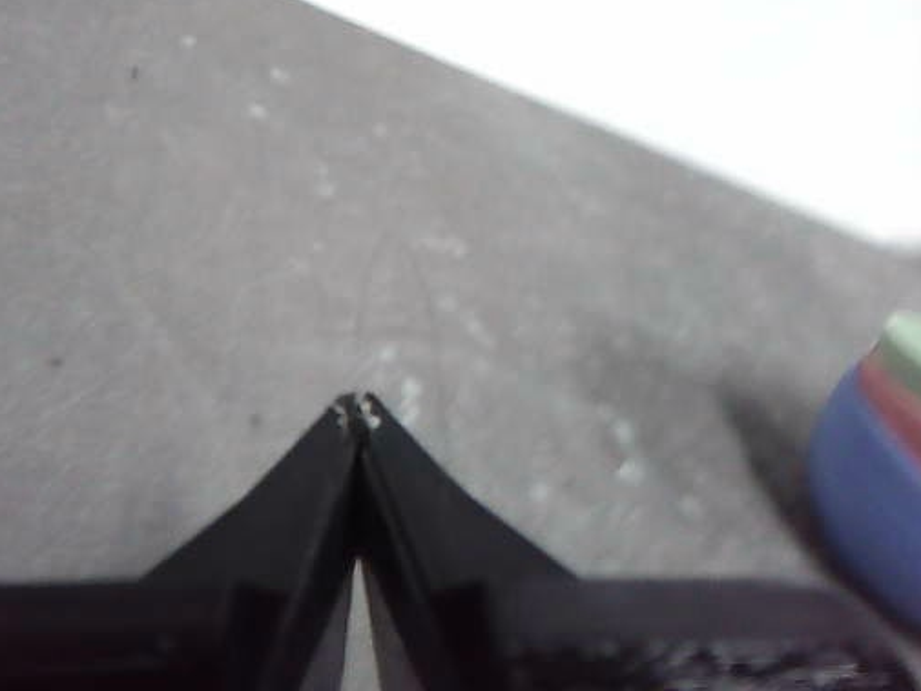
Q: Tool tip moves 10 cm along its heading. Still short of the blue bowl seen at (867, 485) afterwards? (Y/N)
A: Y
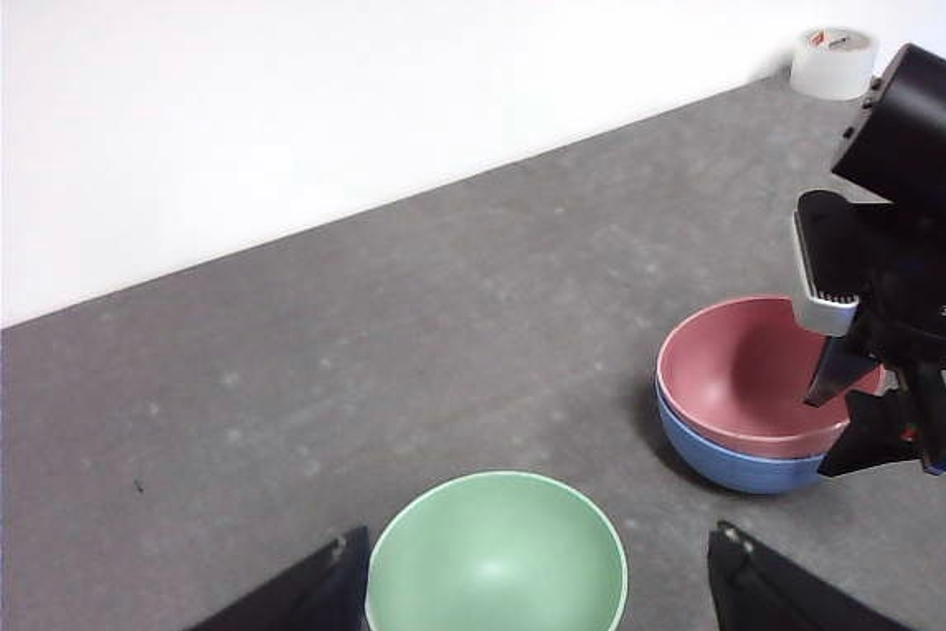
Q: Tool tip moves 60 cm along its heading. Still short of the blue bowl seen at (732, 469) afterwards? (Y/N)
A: N
